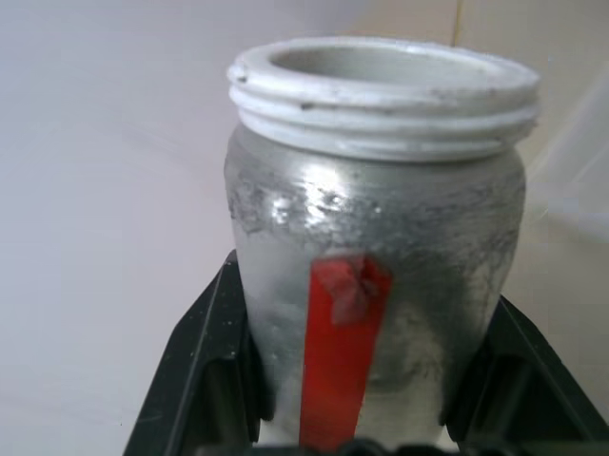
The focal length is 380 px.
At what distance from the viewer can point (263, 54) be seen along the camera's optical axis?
0.204ft

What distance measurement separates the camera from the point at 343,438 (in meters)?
0.06

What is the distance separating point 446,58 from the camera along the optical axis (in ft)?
0.22

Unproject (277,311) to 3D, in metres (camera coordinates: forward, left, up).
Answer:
(0.056, 0.004, -0.012)

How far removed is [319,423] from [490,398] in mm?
30

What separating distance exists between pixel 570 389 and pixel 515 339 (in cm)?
1.0

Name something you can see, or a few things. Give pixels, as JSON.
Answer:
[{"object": "jar", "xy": [376, 256]}]

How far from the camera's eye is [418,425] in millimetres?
66

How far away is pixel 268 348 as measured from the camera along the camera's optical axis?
2.37 inches

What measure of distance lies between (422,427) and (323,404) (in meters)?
0.02

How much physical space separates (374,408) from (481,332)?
22 mm

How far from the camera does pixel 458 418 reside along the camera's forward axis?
0.07m

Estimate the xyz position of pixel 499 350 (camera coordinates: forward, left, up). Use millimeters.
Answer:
(61, -32, -20)

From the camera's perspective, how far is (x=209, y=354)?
5.8cm

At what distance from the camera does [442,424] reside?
7.0 cm
